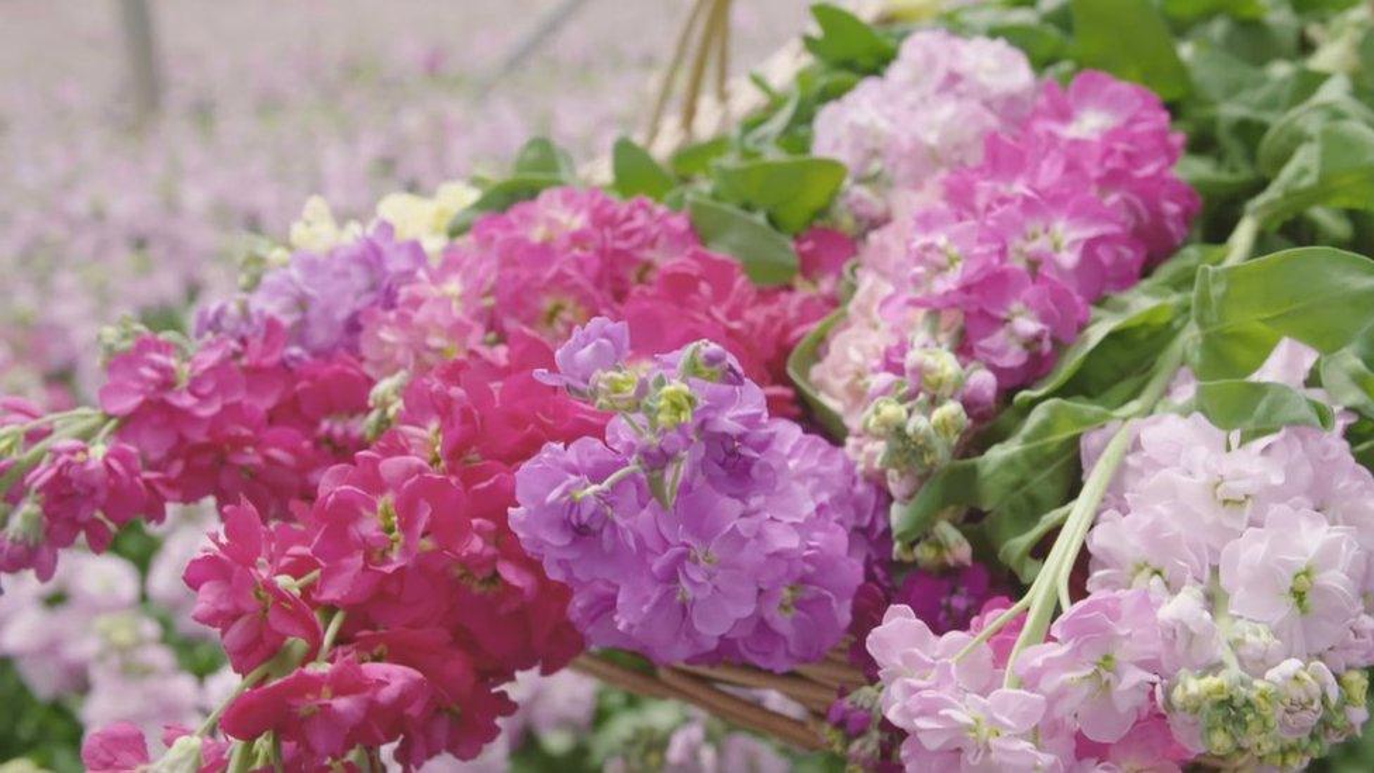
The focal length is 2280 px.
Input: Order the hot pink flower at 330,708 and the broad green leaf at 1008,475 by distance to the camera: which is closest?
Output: the hot pink flower
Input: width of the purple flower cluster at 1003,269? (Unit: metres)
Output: ~0.074 metres
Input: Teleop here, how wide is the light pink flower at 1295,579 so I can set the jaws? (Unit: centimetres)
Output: ~4.2 centimetres
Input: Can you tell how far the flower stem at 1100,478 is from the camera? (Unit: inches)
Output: ~29.3 inches
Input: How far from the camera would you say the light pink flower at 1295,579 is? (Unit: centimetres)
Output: ~68.6 centimetres
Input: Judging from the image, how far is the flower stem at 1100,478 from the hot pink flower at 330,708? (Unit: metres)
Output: ~0.258 metres
